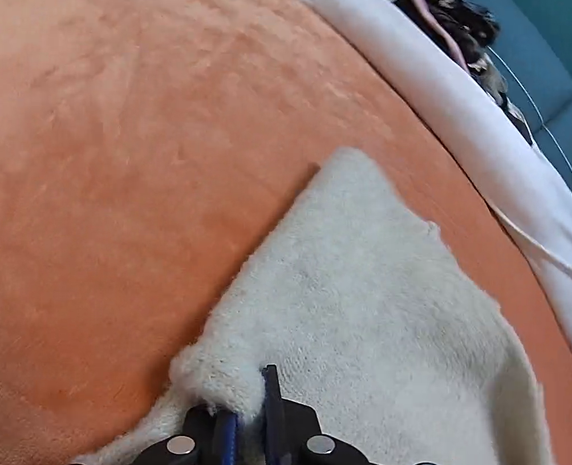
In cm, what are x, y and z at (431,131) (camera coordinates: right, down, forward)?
(29.0, -20.8, 64.1)

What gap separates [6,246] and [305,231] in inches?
5.12

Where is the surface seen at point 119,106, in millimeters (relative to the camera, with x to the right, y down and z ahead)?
(-79, -65, 152)

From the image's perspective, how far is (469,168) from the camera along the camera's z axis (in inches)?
25.35

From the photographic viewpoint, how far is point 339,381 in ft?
0.44

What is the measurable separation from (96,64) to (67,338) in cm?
15.0

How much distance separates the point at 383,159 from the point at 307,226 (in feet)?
0.65

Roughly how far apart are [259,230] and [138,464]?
0.12 m

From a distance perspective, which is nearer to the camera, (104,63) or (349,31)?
(104,63)

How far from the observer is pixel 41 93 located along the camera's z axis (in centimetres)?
12.6

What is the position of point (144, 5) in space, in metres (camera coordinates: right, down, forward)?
(-0.105, -0.189, 0.224)

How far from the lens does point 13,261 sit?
3.39 inches

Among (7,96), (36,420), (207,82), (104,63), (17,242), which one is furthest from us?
(207,82)

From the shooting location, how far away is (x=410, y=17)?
1.995 feet

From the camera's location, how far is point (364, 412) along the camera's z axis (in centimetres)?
13.3

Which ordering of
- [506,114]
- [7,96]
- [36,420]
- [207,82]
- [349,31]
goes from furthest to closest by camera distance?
[506,114] > [349,31] > [207,82] > [7,96] > [36,420]

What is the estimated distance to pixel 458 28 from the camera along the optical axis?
77.3 cm

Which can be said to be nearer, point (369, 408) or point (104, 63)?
point (369, 408)

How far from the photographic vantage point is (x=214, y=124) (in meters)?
0.19

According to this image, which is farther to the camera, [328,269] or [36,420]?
[328,269]

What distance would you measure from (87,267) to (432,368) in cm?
18.2

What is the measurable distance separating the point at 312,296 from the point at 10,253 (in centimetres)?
12.0

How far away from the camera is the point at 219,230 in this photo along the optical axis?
0.498 feet
